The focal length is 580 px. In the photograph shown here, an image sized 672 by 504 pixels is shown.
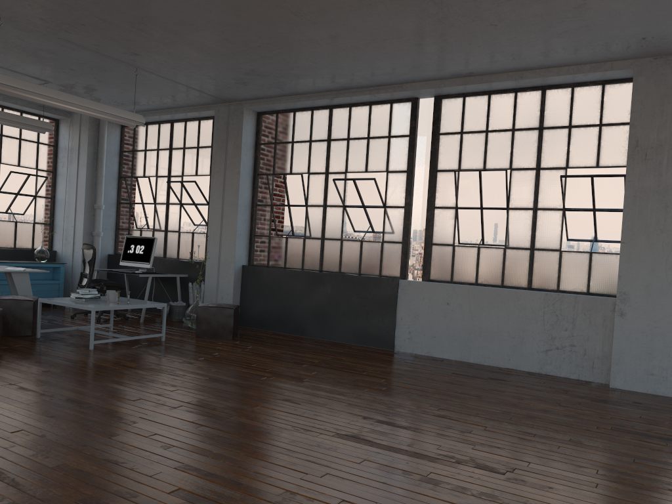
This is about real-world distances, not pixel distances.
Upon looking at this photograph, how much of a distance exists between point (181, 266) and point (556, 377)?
18.9 ft

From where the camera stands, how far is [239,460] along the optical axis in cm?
318

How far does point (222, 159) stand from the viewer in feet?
28.1

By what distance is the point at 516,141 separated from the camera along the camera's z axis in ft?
21.8

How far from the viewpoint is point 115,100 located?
346 inches

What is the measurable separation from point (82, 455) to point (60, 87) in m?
6.76

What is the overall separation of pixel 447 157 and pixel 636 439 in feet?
13.2

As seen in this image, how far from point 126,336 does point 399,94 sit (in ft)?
14.2

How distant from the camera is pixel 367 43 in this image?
578 cm

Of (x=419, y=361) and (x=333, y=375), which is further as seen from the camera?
(x=419, y=361)

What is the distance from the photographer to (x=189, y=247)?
931 cm

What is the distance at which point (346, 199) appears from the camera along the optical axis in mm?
7703

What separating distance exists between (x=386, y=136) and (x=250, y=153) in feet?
7.13

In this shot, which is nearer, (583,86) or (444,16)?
(444,16)

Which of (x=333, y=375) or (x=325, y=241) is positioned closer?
(x=333, y=375)

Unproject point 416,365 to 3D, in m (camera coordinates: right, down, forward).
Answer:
(0.87, 1.06, 6.31)

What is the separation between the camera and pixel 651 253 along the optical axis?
18.5 feet

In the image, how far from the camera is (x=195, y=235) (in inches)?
364

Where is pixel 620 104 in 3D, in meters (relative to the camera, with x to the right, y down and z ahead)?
(2.98, -1.71, 6.09)

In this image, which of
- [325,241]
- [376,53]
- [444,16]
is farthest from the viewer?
[325,241]

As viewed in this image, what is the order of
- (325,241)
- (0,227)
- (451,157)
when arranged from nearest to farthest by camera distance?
(451,157) → (325,241) → (0,227)

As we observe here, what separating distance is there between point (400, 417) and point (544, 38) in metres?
3.69

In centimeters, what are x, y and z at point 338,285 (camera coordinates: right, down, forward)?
(3, 22, 768)
